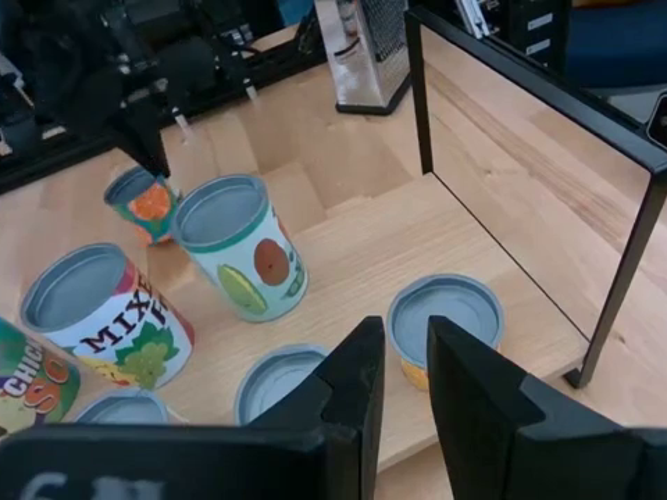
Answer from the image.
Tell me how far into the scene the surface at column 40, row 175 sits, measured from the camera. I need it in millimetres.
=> About 649 millimetres
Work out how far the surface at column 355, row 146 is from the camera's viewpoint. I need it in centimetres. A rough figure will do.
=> About 52 centimetres
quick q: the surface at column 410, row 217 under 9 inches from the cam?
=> Nope
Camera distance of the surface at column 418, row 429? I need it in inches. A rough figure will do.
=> About 10 inches
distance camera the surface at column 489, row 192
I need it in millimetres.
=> About 416 millimetres
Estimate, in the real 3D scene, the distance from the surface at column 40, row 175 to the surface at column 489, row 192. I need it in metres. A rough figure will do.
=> About 0.60 metres
